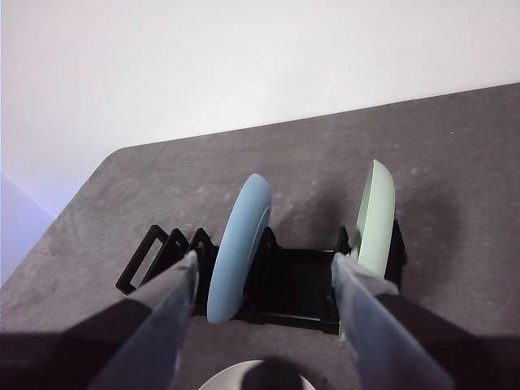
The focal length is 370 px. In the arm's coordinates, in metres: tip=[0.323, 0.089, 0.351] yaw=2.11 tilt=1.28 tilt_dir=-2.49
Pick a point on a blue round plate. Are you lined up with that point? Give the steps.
Blue round plate: at (237, 248)
Going straight down, the gripper lands: below the picture
Error right in the picture ≈ -0.089 m
Error up in the picture ≈ 0.176 m
Picture right, in the arm's axes = (cos(yaw), sin(yaw)) = (cos(2.11), sin(2.11)) = (-0.513, 0.858)
Picture up, in the arm's axes = (-sin(yaw), cos(yaw)) = (-0.858, -0.513)
Move = error right × picture right + error up × picture up = -0.089 × (-0.513, 0.858) + 0.176 × (-0.858, -0.513) = (-0.105, -0.167) m
Target = tip + move = (0.323, 0.089) + (-0.105, -0.167) = (0.218, -0.078) m
Distance to move = √((-0.105)² + (-0.167)²) = 0.197 m
Lined up (within 0.02 m)? 0.197 ≥ 0.02, so no
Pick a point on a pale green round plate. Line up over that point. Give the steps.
Pale green round plate: at (373, 218)
Going straight down, the gripper lands: below the picture
Error right in the picture ≈ 0.050 m
Error up in the picture ≈ 0.146 m
Picture right, in the arm's axes = (cos(yaw), sin(yaw)) = (cos(2.11), sin(2.11)) = (-0.513, 0.858)
Picture up, in the arm's axes = (-sin(yaw), cos(yaw)) = (-0.858, -0.513)
Move = error right × picture right + error up × picture up = 0.050 × (-0.513, 0.858) + 0.146 × (-0.858, -0.513) = (-0.151, -0.032) m
Target = tip + move = (0.323, 0.089) + (-0.151, -0.032) = (0.172, 0.057) m
Distance to move = √((-0.151)² + (-0.032)²) = 0.154 m
Lined up before the move (within 0.02 m)? 0.154 ≥ 0.02, so no
